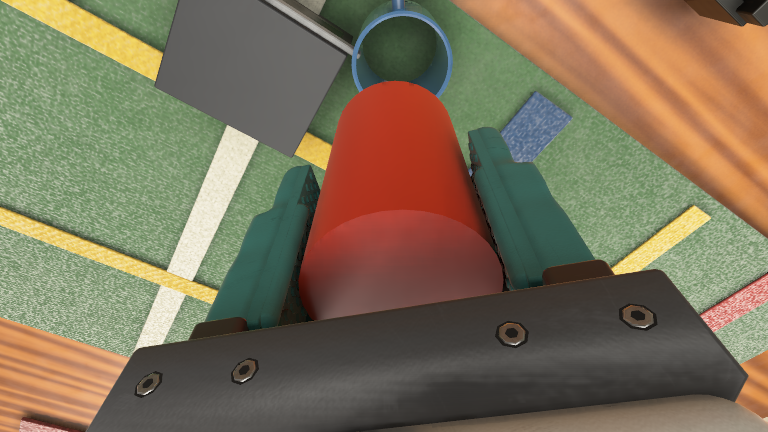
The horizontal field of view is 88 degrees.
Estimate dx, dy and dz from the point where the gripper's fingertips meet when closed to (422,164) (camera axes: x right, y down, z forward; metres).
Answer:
(0.007, -0.001, -0.040)

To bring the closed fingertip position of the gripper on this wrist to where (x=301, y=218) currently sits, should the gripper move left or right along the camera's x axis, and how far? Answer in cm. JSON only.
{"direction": "left", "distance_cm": 2.9}

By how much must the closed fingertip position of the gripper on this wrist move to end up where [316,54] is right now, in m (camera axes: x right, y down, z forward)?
(-0.064, -0.129, 0.197)

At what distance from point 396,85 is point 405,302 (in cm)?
9.9

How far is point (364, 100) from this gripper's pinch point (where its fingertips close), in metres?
0.037

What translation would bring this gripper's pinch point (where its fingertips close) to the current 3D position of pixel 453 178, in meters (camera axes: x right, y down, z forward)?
(0.016, 0.003, -0.038)

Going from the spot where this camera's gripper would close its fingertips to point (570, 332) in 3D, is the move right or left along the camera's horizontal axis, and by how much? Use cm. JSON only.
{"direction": "right", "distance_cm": 2.3}

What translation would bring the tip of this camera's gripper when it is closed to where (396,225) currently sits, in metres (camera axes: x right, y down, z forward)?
(-0.001, 0.016, -0.057)

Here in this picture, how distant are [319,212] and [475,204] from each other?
0.147ft

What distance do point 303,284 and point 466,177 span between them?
0.060 m

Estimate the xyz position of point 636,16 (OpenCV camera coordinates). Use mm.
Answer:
(267, -211, 419)

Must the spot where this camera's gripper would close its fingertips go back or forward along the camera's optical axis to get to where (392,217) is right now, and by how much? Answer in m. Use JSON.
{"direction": "back", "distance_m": 0.058}

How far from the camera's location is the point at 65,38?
418 millimetres

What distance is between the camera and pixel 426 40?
417 millimetres

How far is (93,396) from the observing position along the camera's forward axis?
852mm

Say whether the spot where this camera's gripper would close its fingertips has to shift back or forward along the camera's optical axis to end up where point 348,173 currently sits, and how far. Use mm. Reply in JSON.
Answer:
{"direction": "back", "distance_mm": 37}

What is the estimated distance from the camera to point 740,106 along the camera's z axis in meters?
0.475

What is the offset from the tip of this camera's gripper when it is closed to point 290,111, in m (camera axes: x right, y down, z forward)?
(-0.094, -0.086, 0.227)

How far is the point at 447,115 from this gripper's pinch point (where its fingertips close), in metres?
0.043

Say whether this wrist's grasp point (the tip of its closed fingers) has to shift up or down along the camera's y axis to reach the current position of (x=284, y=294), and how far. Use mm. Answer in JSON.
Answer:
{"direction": "down", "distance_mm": 34}
